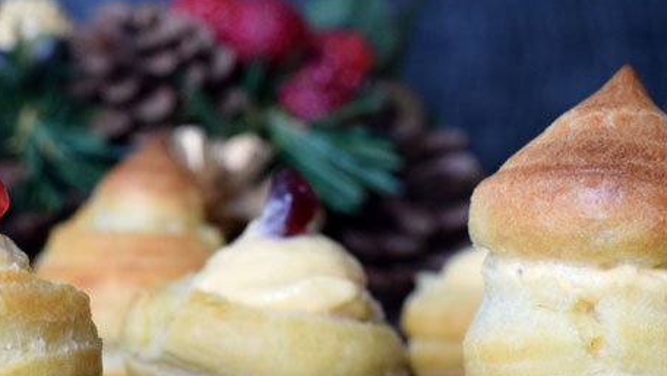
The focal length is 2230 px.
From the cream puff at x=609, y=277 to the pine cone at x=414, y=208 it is 16.3 centimeters.
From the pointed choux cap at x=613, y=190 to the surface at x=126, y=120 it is 18.1 centimeters.
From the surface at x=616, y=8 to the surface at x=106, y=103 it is 21.7 centimeters.
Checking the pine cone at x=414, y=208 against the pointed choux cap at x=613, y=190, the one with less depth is the pointed choux cap.
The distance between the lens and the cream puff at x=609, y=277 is 34.8 centimeters.
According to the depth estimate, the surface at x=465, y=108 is 68.1 centimeters from the camera.
